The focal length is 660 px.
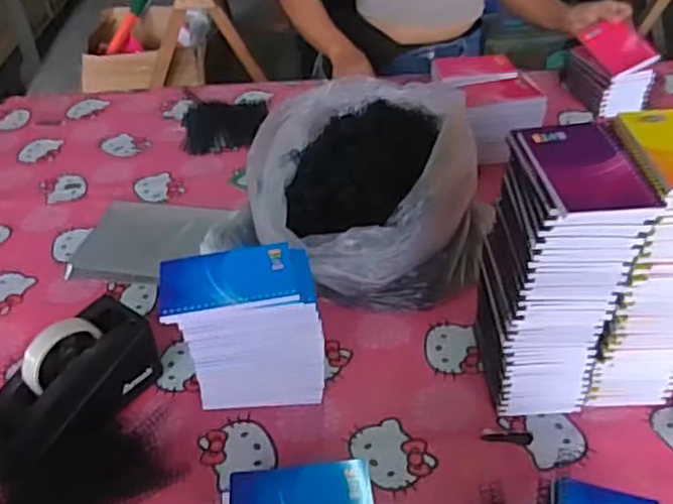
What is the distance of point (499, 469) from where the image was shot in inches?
26.39

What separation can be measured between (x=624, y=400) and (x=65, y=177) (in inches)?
36.07

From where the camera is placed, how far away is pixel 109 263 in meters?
0.943

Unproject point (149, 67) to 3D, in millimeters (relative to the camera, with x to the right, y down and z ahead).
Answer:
(-741, -733, 2637)

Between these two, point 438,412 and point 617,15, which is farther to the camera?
point 617,15

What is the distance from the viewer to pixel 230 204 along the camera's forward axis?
3.448ft

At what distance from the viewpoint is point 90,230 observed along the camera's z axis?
101.2 cm

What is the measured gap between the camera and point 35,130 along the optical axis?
1266 mm

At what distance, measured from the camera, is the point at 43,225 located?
1027mm

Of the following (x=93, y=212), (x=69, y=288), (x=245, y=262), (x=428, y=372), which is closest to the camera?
(x=245, y=262)

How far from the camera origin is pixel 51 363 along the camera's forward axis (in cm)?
67.6

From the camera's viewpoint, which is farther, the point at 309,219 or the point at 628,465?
the point at 309,219

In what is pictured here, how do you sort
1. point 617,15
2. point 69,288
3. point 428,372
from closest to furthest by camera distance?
1. point 428,372
2. point 69,288
3. point 617,15

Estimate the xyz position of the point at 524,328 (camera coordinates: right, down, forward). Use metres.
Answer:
(0.177, 0.072, 0.626)

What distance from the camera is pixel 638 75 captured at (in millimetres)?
1180

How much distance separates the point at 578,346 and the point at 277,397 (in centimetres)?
31.6

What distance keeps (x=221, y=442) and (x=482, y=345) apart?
32.1cm

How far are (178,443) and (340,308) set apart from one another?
26.0 centimetres

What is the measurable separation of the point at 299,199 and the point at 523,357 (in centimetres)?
33.6

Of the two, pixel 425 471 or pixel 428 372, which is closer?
pixel 425 471

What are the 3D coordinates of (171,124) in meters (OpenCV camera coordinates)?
(-0.309, -0.239, 1.247)

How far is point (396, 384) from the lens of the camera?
0.760m

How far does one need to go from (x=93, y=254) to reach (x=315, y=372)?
42.8 centimetres
